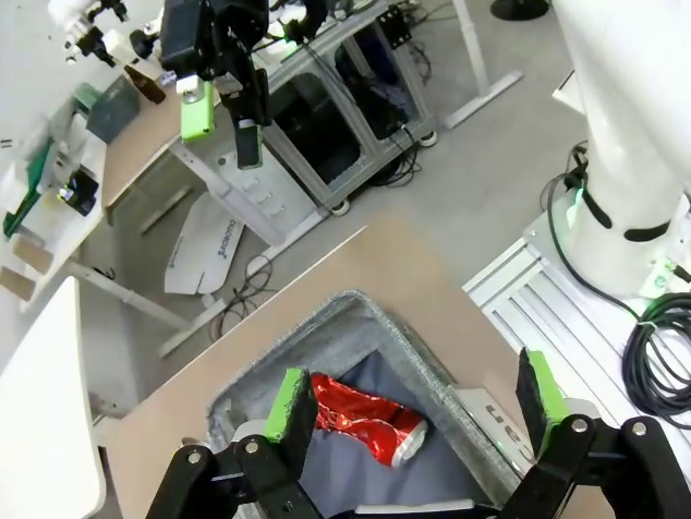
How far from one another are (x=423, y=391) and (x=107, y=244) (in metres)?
2.666

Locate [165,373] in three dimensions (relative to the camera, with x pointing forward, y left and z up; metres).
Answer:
(1.668, 0.847, -0.532)

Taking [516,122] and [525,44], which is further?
[525,44]

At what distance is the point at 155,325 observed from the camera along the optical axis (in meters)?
1.843

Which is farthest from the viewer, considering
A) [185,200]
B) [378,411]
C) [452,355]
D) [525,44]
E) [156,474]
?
[185,200]

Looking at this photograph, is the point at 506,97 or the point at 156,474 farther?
the point at 506,97

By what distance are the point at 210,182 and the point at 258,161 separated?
1.131 m

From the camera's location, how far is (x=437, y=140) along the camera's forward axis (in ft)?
5.264

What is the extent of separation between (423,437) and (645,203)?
1.004 feet

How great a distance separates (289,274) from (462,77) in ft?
4.061

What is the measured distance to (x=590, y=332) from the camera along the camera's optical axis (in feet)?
1.487

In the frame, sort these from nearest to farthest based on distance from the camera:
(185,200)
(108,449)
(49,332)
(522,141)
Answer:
(108,449), (49,332), (522,141), (185,200)

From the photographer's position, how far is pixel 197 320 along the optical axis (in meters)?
1.700

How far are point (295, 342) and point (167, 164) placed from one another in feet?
8.676

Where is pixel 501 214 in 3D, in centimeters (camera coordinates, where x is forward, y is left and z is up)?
(133.1, -55.8, 16.3)

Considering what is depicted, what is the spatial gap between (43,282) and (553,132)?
6.662 feet

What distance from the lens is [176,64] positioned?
0.234 metres

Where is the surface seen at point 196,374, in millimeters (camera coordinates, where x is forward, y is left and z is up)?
(516, 211, -162)

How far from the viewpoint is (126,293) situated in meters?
1.433

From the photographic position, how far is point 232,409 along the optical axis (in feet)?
1.325

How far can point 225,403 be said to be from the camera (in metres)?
0.396

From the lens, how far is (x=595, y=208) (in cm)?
35.7

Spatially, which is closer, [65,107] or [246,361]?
[246,361]
